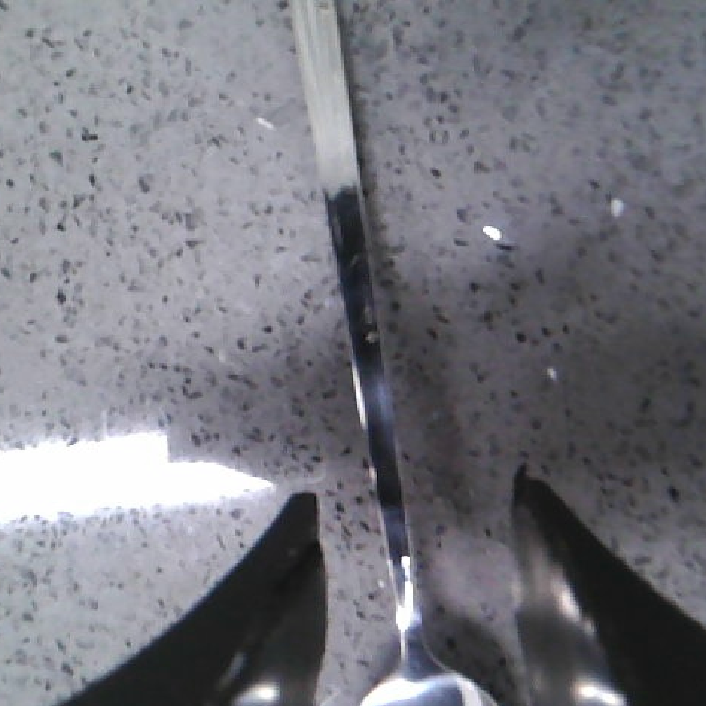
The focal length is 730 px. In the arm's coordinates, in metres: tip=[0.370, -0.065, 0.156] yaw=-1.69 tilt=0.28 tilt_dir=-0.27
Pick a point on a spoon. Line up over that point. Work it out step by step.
Spoon: pixel (420, 685)
Spot straight below the gripper: (413, 473)
Offset right in the image ≈ 0.000 m
Offset up in the image ≈ -0.047 m
Image right, in the arm's axes = (cos(yaw), sin(yaw)) = (cos(-1.69), sin(-1.69)) = (-0.119, -0.993)
Image up, in the arm's axes = (-sin(yaw), cos(yaw)) = (0.993, -0.119)
Move = offset right × image right + offset up × image up = 0.000 × (-0.119, -0.993) + (-0.047) × (0.993, -0.119) = (-0.047, 0.006) m
Goal = tip + move = (0.370, -0.065) + (-0.047, 0.006) = (0.323, -0.059) m
Length of the move = √((-0.047)² + 0.006²) = 0.047 m
Lined up before moving (within 0.02 m)? 0.047 ≥ 0.02, so no
